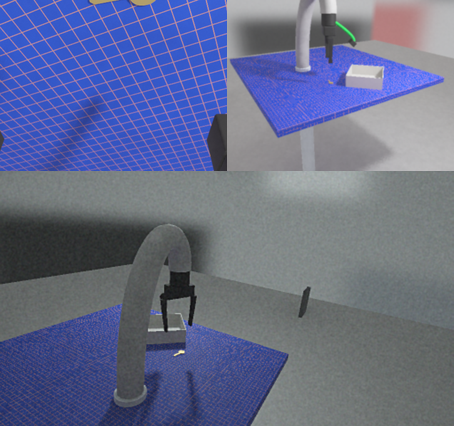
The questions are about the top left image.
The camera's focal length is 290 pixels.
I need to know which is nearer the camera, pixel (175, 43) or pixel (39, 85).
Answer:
Pretty sure it's pixel (175, 43).
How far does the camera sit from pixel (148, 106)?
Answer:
295 mm.
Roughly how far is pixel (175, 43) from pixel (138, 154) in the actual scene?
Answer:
Just about 173 mm.
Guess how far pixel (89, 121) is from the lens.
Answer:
316 mm or so.
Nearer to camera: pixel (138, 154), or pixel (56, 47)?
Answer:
Going with pixel (56, 47).
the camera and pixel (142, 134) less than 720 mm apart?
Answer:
Yes
